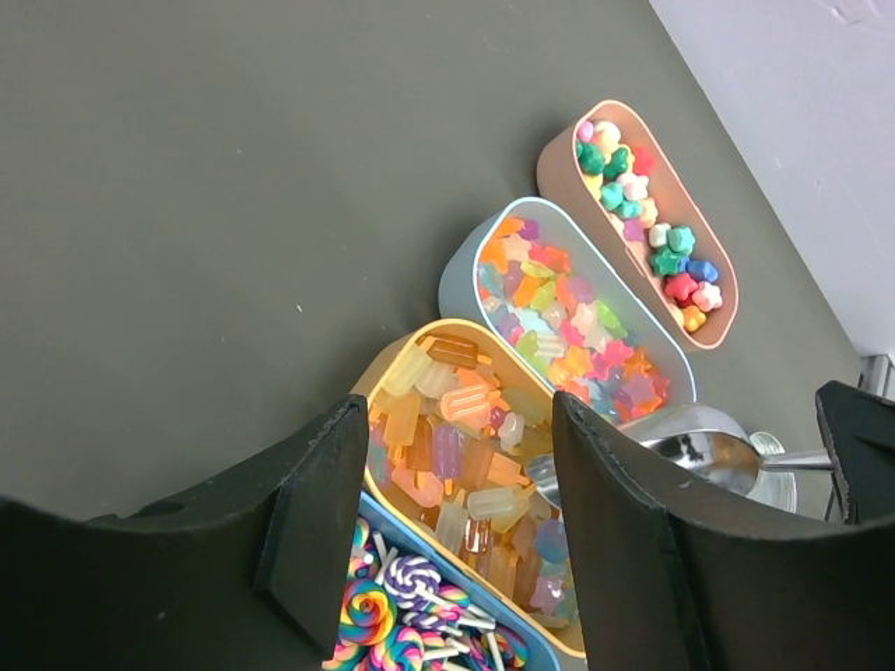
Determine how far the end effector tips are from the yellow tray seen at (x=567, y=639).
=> From the fingertips, the distance to the yellow tray comes to 20.4 cm.
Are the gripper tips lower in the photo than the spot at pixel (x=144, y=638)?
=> No.
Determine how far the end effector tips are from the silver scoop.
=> From the fingertips, the distance to the silver scoop comes to 16.3 cm.
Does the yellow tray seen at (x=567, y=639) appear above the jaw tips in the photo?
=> No.
